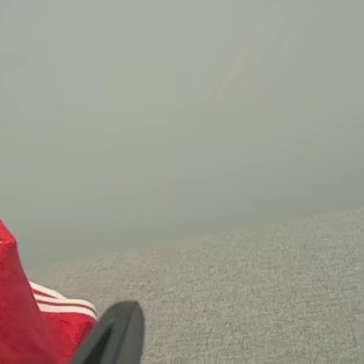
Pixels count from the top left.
Operator: Of the spot at (110, 337) and the spot at (198, 200), which sits deeper in the scene?
Robot: Of the pair the spot at (110, 337) and the spot at (198, 200), the one farther out is the spot at (198, 200).
Operator: How far is the spot at (45, 213) from me, looking through this camera in millimeters?
Robot: From where the picture was taken, the spot at (45, 213) is about 859 mm away.
Operator: What's the range from the camera to the spot at (348, 152) in millimeters?
Robot: The scene depth at the spot at (348, 152) is 755 mm.
